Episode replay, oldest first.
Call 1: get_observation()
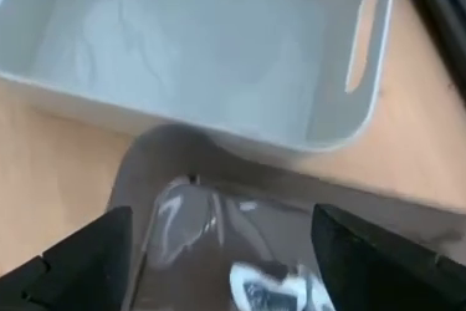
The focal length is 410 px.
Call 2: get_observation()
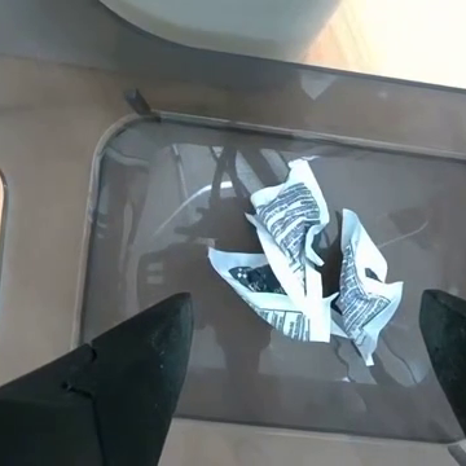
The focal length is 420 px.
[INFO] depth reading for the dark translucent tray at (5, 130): 4 inches
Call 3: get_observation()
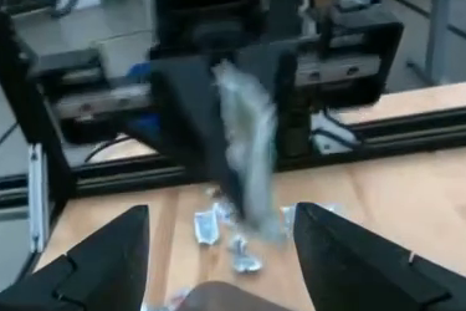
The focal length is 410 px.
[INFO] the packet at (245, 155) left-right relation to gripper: right
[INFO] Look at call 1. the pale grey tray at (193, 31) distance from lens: 10 inches
